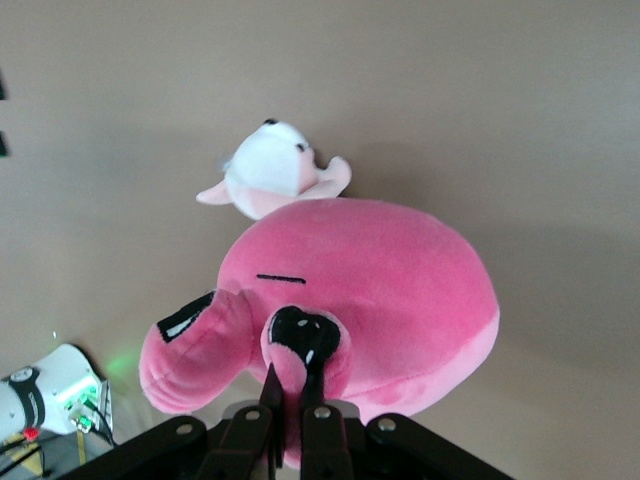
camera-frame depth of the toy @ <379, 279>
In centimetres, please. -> About 18.0 centimetres.
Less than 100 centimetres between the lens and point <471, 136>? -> Yes.
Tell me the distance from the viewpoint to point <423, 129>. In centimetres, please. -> About 48.5 centimetres.
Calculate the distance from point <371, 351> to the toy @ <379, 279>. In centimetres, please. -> About 3.3 centimetres.
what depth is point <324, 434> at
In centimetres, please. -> About 10.5 centimetres.
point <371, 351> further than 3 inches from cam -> Yes.
